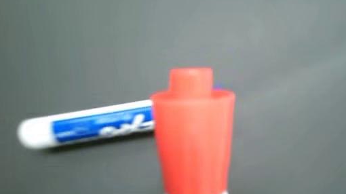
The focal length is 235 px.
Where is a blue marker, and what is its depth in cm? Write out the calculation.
Location: (85, 125)
Edge pixels: (83, 109), (88, 141)
Apparent size = √((88 - 83)² + (141 - 109)²) = 32 px
Physical size ≈ 1.8 cm
Depth = focal length × physical size / apparent size = 235 × 1.8 / 32 = 13.2 cm
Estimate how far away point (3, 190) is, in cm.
15.9
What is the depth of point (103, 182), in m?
0.147
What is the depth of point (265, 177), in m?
0.135
